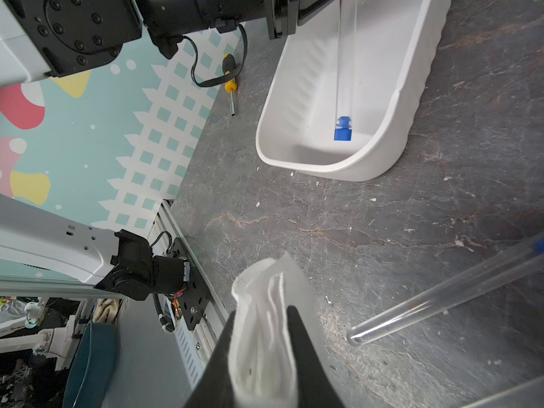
(1) Quick one: depth of the point at (433, 207)? Tell me briefly.
Solution: Its depth is about 19.5 cm.
(2) What depth would a depth sensor at the camera report for the point at (138, 332)? Tell me briefly.
Solution: I'd estimate 55.9 cm.
(3) Depth reading at the point at (526, 333)? Tell me briefly.
Solution: Roughly 14.7 cm from the viewpoint.
(4) How far away does the point at (316, 217) sit from the point where this was shot? Tell me briefly.
Solution: 27.3 cm or so.
(5) Can you tell me whether the point at (180, 243) or the point at (223, 370) is closer to the camera? Tell me briefly.
Solution: The point at (223, 370) is the nearer one.
